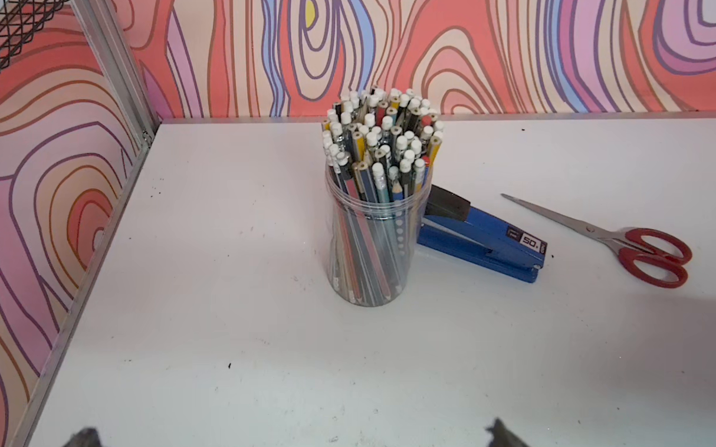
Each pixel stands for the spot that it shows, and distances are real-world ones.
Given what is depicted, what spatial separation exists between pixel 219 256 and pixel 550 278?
0.353 metres

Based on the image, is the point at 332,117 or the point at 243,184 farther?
the point at 243,184

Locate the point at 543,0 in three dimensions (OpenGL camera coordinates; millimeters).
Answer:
(212, 246, -517)

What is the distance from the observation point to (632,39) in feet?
1.841

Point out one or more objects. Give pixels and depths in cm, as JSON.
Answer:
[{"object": "blue stapler", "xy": [480, 243], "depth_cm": 43.4}]

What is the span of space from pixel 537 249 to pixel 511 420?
0.496 feet

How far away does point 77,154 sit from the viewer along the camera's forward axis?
437 mm

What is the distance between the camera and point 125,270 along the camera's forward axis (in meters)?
0.416

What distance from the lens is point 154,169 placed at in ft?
1.676

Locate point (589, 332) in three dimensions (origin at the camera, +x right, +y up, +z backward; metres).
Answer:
(0.210, -0.096, -0.414)

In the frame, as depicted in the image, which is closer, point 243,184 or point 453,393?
point 453,393

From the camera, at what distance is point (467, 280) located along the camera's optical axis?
17.25 inches

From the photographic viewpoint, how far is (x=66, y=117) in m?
0.415

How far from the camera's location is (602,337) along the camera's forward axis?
41.2 cm

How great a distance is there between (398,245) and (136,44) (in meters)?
0.448

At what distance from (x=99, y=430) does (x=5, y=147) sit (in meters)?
0.267

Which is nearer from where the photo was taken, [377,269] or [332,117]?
[332,117]

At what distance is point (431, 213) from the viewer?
42.5cm
